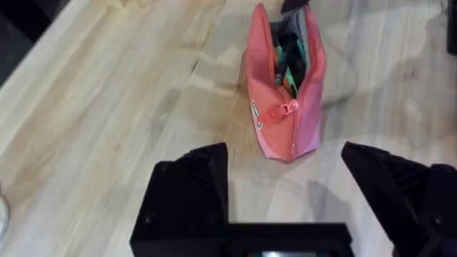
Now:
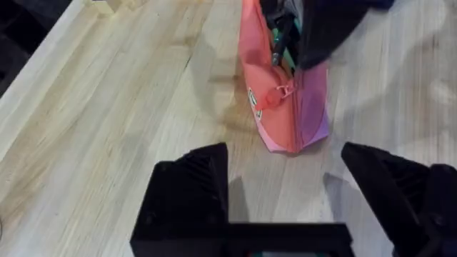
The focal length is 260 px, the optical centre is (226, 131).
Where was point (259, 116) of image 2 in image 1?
[260, 126]
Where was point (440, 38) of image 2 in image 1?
[419, 71]
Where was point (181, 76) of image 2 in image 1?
[187, 79]
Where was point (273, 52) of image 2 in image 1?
[276, 72]
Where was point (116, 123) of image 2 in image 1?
[124, 119]
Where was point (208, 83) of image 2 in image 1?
[213, 89]
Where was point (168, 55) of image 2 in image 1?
[176, 57]
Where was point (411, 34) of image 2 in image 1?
[397, 62]
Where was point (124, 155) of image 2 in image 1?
[131, 150]
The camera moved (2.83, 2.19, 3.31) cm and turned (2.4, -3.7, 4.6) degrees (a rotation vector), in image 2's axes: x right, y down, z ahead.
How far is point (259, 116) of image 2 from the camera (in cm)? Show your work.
Same point in image 1: (260, 126)
Lens distortion: small
Corrected for the turn = (260, 126) rotated by (-2.4, 3.7, -4.6) degrees = (277, 133)
Disparity in x = 277 - 259 = 18 px
Pixels from centre = 277 - 226 = 51 px
Depth = (focal length * move right - pixels from centre * move ahead) / disparity = (260 * 2.83 - 51 * 3.31) / 18 = (735.8 - 168.81) / 18 = 566.99 / 18 = 31.5 cm
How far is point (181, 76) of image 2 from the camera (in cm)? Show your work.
Same point in image 1: (187, 79)
Lens distortion: small
Corrected for the turn = (187, 79) rotated by (-2.4, 3.7, -4.6) degrees = (201, 93)
Disparity in x = 201 - 181 = 20 px
Pixels from centre = 201 - 226 = -25 px
Depth = (focal length * move right - pixels from centre * move ahead) / disparity = (260 * 2.83 - (-25) * 3.31) / 20 = (735.8 - (-82.75)) / 20 = 818.55 / 20 = 40.9 cm
